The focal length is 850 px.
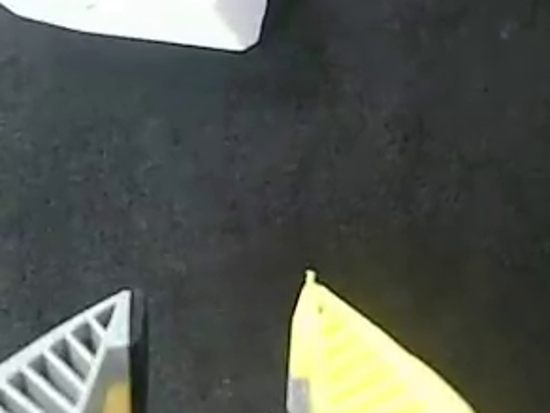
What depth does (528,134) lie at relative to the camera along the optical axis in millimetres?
184

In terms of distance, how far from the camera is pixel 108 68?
8.13 inches

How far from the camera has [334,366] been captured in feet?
0.37

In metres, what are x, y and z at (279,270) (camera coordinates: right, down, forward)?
(0.001, 0.014, 0.192)

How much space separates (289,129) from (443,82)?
0.04 m

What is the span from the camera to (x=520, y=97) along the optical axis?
0.18 m

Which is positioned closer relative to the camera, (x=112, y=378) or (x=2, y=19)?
(x=112, y=378)

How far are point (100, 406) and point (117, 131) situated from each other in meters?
0.10

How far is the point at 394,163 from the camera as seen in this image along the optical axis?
0.19m

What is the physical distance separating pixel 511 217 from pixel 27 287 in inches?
4.47

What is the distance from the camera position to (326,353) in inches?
4.62

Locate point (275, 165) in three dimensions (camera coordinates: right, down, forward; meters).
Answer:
(0.000, -0.010, 0.195)

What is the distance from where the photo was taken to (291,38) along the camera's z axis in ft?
0.65

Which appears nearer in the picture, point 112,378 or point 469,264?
point 112,378

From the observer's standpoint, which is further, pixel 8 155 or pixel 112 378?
pixel 8 155

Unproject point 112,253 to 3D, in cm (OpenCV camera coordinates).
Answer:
(-3.9, 1.1, 20.1)

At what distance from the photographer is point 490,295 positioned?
0.597 ft

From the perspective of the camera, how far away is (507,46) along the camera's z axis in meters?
0.19

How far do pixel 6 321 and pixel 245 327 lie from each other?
61 millimetres

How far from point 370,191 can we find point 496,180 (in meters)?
0.03

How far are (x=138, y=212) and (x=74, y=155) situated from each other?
0.074 ft
